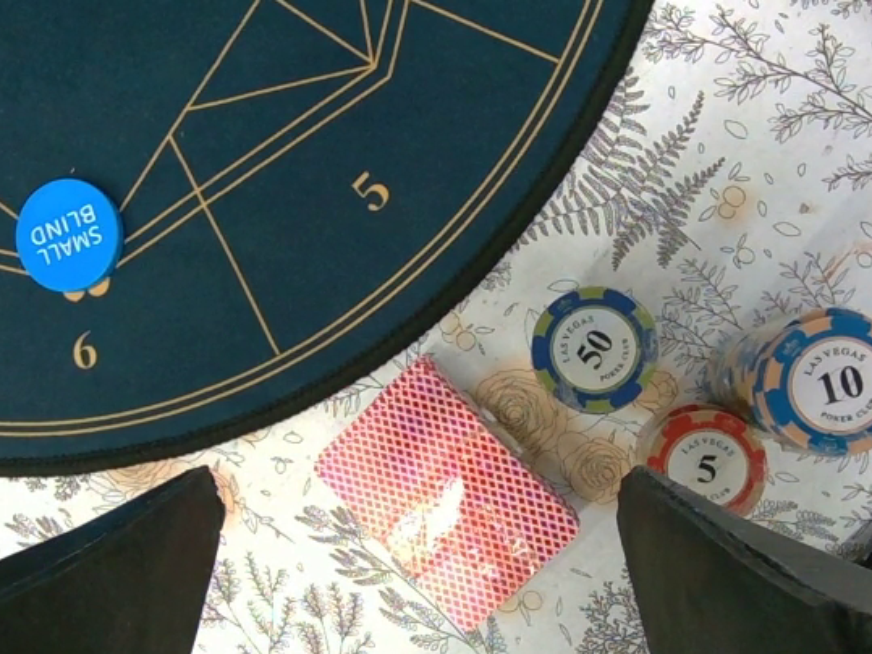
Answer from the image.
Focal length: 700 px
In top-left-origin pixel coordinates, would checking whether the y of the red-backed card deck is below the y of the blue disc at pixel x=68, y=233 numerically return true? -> no
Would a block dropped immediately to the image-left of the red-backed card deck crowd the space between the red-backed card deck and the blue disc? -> yes
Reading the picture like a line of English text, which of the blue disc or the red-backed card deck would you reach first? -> the blue disc
